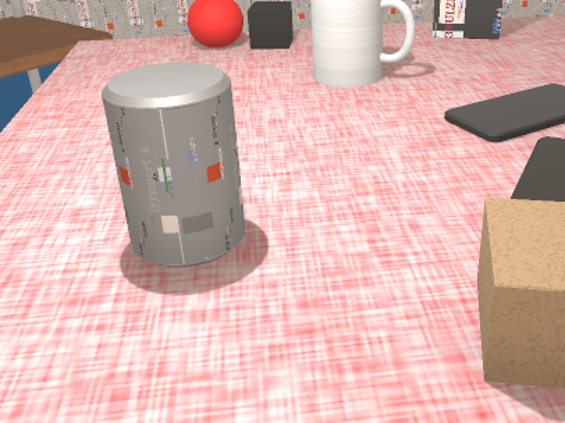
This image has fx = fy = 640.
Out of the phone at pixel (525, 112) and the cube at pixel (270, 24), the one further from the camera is the cube.
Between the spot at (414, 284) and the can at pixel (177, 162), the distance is 0.153m.
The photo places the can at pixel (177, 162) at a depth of 0.362m.
